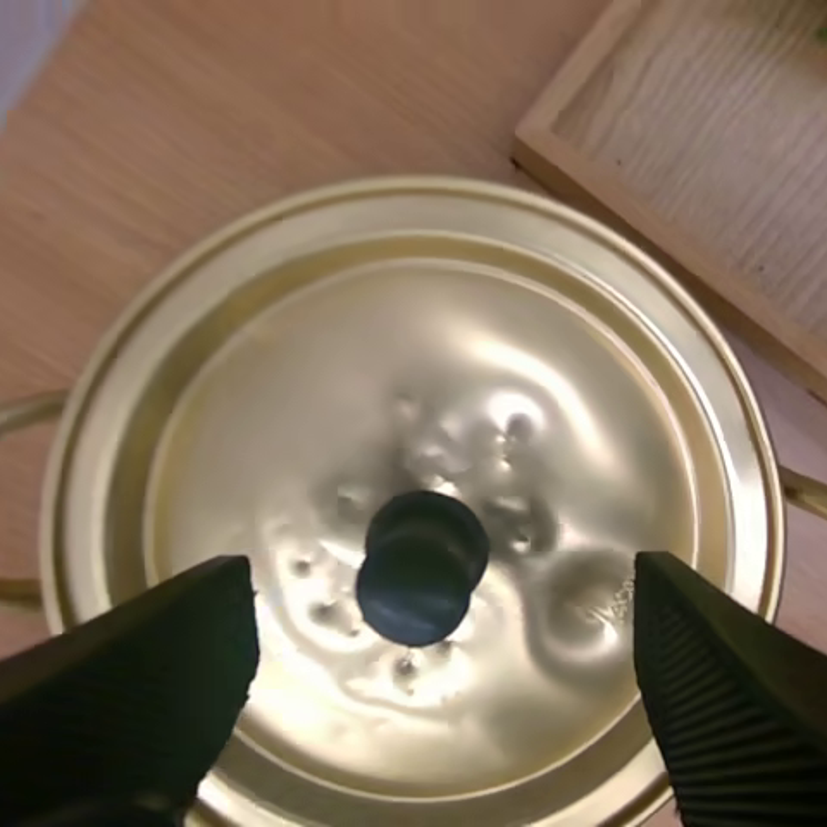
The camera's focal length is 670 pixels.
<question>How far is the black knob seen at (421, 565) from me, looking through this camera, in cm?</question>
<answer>13.0 cm</answer>
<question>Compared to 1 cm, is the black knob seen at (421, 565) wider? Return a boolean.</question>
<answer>true</answer>
